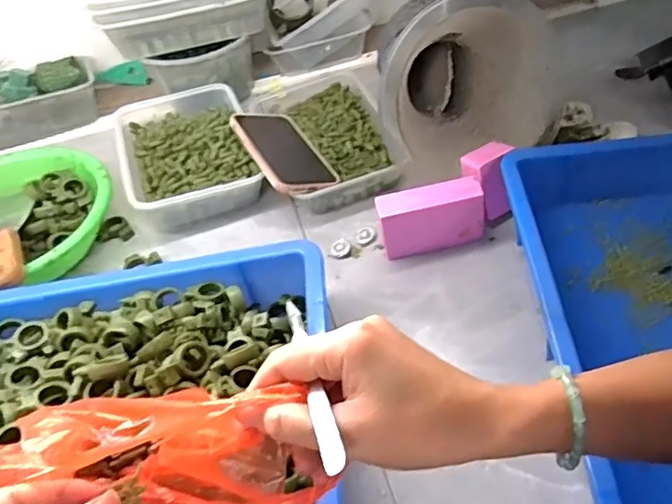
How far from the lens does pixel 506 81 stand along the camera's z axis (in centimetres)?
65.1

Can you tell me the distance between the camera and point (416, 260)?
0.620 metres

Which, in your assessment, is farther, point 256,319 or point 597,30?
point 597,30

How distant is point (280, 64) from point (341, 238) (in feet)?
1.196

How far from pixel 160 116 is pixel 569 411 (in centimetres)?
68.5

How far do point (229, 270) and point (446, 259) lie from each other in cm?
22.1

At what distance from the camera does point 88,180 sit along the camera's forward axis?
71.8cm

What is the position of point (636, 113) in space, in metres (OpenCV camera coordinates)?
(0.396, -0.183, 0.705)

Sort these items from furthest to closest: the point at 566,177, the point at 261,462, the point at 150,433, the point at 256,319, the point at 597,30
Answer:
the point at 597,30 > the point at 566,177 > the point at 256,319 > the point at 150,433 > the point at 261,462

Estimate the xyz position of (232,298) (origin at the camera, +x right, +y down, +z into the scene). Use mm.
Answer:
(-87, 40, 535)

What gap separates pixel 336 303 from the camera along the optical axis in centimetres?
60.5

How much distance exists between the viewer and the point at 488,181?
0.592 m

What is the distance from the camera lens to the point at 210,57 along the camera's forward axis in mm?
809

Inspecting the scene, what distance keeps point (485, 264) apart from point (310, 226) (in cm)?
21.0

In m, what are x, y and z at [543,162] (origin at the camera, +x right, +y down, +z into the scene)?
(0.222, -0.095, 0.589)

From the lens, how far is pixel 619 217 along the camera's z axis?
0.587 m

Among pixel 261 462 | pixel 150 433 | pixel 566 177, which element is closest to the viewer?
pixel 261 462

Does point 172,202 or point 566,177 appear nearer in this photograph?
point 566,177

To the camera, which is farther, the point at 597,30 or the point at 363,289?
the point at 597,30

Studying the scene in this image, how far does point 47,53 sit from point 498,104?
0.665 m

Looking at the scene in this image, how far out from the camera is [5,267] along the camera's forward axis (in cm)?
59.5

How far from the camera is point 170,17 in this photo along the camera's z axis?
772 millimetres

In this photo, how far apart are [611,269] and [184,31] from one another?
611mm
